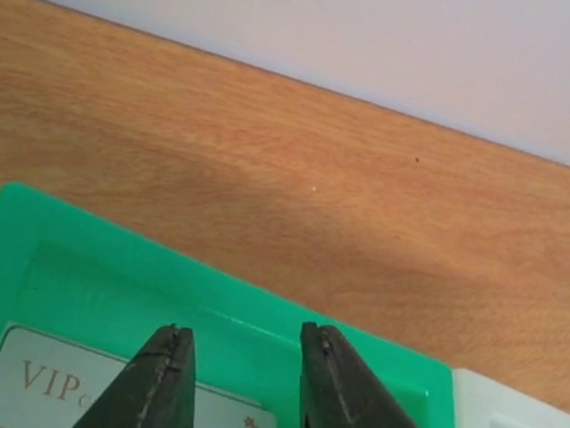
Tell me whether the white card at 45,380 is left or right of the end effector.
Left.

What's the approach-axis offset to the white card at 45,380 from the fingertips?
3.5 cm.

Which direction along the image's vertical axis must the gripper shift to point at the white card at 45,380?
Down.

